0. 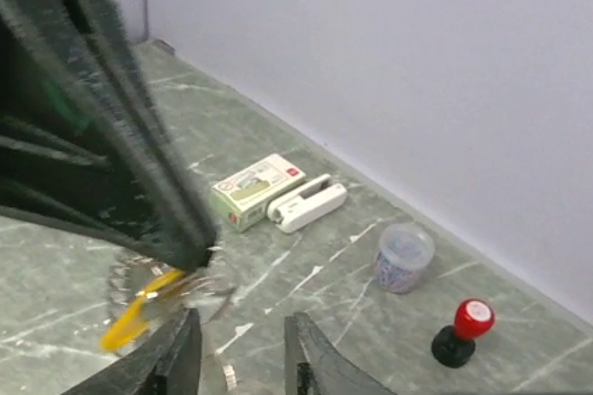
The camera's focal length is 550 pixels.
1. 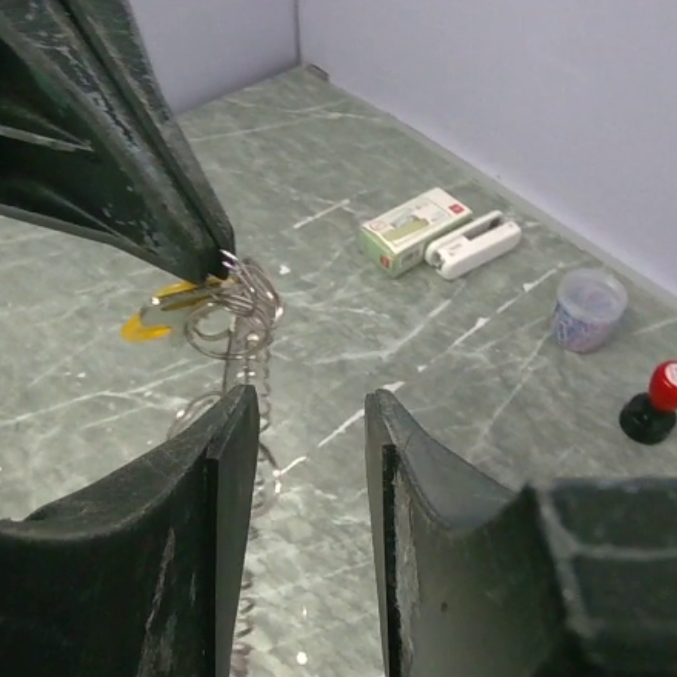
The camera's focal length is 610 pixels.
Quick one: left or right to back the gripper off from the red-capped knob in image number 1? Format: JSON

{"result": "left"}

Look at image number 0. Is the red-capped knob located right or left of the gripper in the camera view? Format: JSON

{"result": "right"}

